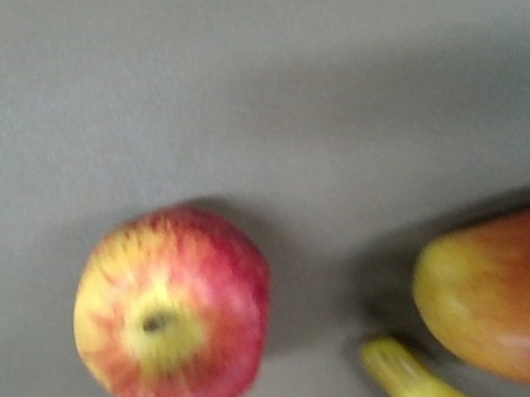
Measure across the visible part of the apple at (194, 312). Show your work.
True size ≈ 6.3 cm
Edge pixels: (76, 303), (265, 318)
Size in pixels = √((265 - 76)² + (318 - 303)²) = 190 px
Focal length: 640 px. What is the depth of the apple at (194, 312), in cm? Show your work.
Distance = focal length × true size / size in pixels = 640 × 6.3 / 190 = 21.2 cm
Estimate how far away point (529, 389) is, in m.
0.25
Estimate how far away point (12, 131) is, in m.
0.27
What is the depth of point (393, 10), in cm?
24.1
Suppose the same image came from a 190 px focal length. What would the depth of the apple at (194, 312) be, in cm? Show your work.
Distance = focal length × true size / size in pixels = 190 × 6.3 / 190 = 6.3 cm
